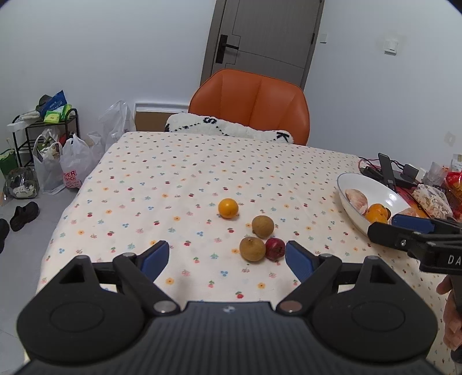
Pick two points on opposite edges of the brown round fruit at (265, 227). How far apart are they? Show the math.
Physical size ≈ 2.9 cm
Edges: (253, 218), (272, 233)
Size in pixels = sqrt((272 - 253)^2 + (233 - 218)^2) = 24 px
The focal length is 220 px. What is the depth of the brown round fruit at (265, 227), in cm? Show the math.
Depth = focal length * physical size / size in pixels = 220 * 2.9 / 24 = 26.6 cm
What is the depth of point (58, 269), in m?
0.15
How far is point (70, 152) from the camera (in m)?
1.06
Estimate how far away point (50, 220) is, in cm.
101.1
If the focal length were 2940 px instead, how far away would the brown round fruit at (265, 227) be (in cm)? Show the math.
Depth = focal length * physical size / size in pixels = 2940 * 2.9 / 24 = 355.2 cm
